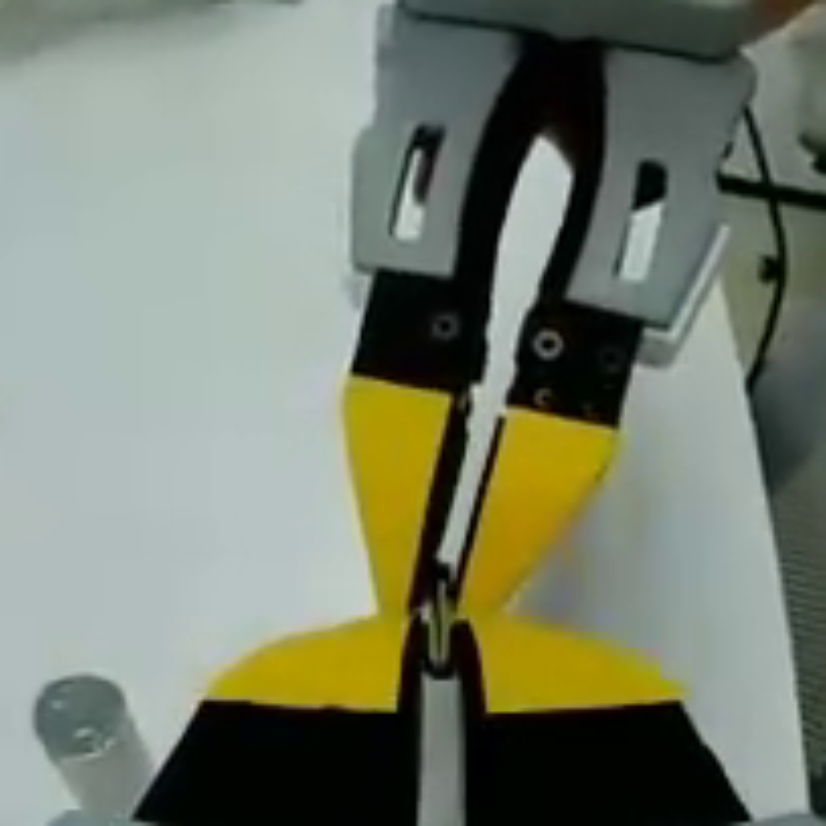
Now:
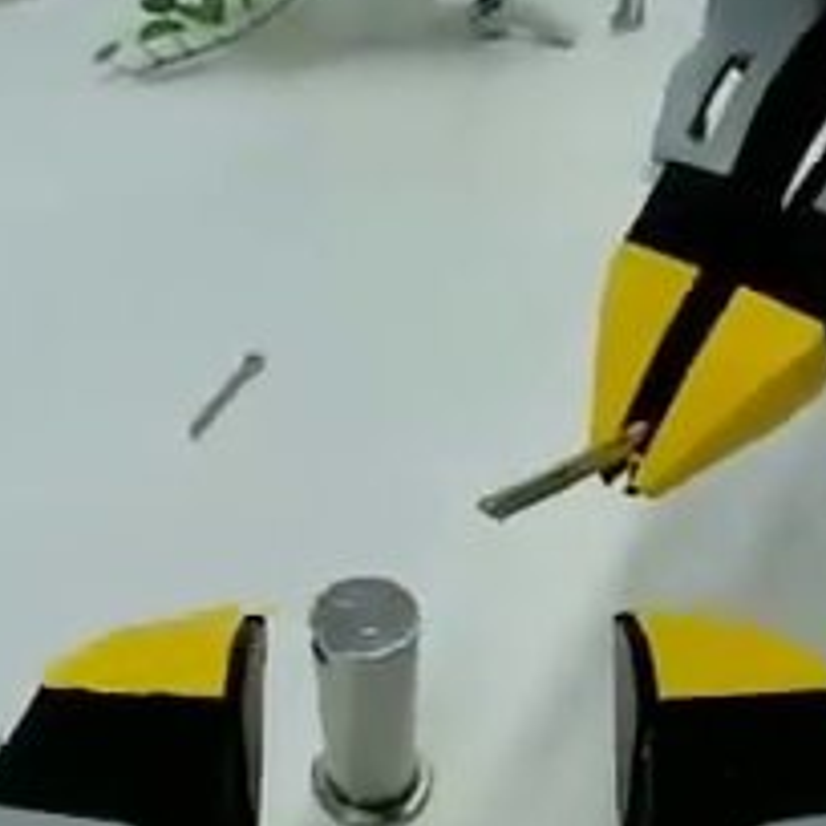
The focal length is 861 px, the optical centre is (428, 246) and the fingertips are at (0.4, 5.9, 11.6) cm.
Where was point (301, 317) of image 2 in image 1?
[37, 342]
